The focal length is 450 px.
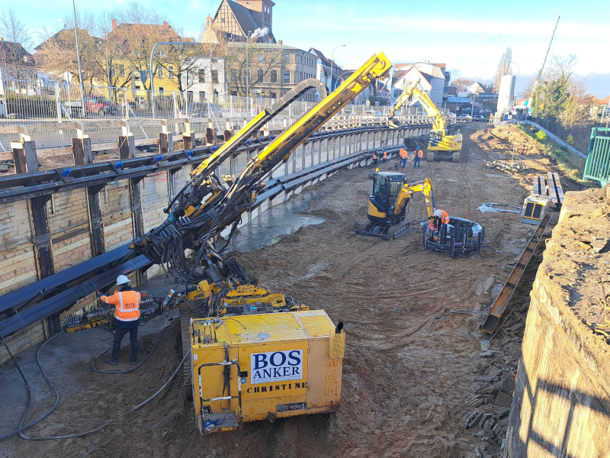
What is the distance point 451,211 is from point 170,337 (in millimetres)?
17084

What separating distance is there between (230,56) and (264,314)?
4342 centimetres

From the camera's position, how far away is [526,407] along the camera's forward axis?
5.45 m

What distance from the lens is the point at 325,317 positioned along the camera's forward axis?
713 cm

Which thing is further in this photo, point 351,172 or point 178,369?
point 351,172

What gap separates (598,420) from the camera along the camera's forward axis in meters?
3.72

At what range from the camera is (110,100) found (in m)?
15.6

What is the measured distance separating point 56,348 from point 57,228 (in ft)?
8.88

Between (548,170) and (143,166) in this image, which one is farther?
(548,170)

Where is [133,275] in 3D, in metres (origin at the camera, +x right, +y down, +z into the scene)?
(-4.85, 1.33, 12.63)

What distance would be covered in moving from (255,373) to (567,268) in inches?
175

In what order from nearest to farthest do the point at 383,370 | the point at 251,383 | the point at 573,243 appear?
the point at 251,383, the point at 573,243, the point at 383,370

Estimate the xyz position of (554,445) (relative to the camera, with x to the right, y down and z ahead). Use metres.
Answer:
(2.39, 2.08, 4.47)

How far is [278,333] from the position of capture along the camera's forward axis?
21.1 feet

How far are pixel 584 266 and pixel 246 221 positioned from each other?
14.6 meters

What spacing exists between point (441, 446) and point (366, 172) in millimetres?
28828

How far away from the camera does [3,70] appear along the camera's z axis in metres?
25.6

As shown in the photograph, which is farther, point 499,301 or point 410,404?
point 499,301

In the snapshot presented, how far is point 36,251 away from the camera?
31.9 feet

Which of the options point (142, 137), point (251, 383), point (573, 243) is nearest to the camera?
point (251, 383)

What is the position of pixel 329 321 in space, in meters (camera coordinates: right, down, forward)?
(0.37, 1.41, 6.93)

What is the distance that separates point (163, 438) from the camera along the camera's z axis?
681 cm

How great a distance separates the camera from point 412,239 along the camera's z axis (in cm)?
1806
